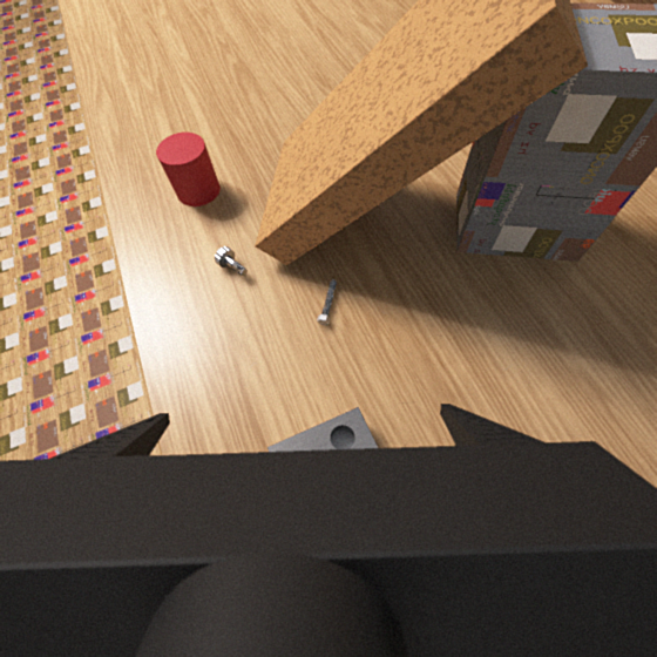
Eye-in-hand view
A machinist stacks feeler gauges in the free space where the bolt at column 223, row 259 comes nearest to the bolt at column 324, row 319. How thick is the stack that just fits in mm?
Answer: 75 millimetres
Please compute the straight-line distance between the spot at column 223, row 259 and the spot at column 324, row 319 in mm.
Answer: 112 millimetres
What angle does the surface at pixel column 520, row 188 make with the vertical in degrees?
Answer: 0 degrees
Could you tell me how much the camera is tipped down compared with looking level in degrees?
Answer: 62 degrees
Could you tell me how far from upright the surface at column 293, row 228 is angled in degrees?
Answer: 0 degrees
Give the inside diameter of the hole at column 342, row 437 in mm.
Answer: 17 millimetres
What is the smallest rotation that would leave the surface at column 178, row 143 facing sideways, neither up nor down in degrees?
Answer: 90 degrees
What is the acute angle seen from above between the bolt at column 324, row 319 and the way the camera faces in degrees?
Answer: 18 degrees
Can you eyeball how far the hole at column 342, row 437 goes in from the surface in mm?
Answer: 14 millimetres
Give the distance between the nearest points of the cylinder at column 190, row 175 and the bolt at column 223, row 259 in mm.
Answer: 76 millimetres
